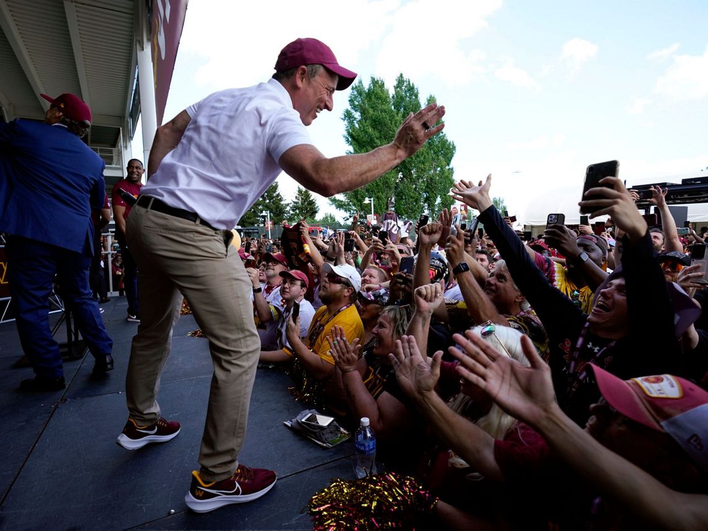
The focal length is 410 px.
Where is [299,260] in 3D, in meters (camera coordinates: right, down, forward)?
(-0.66, -0.07, 4.92)

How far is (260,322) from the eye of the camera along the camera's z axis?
458 cm

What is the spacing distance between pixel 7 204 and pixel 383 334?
261 cm

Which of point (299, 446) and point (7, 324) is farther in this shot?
point (7, 324)

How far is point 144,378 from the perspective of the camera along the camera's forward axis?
202 cm

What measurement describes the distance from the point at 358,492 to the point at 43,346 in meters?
2.42

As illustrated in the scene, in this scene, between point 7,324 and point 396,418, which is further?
point 7,324

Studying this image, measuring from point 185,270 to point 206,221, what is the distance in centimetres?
21

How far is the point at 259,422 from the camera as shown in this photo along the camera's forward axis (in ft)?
7.98

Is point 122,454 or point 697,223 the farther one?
point 697,223

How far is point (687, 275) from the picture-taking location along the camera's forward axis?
8.06 ft

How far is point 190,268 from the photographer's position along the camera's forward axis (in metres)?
1.61

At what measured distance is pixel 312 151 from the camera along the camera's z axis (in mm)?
1444

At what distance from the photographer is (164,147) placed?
6.43 feet

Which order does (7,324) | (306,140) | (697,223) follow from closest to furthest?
1. (306,140)
2. (7,324)
3. (697,223)

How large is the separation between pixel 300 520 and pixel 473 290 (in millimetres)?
1514

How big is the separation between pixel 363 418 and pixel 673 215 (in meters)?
5.91

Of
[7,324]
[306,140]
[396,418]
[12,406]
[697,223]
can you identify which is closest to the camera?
[306,140]

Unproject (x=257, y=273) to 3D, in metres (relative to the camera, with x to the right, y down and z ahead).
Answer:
(-0.99, 0.08, 4.13)

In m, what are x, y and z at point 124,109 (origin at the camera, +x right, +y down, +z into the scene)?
(-8.59, -5.85, 15.04)

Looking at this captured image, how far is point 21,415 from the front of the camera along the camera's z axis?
243 centimetres

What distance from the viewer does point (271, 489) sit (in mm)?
1774

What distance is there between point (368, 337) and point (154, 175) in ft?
5.85
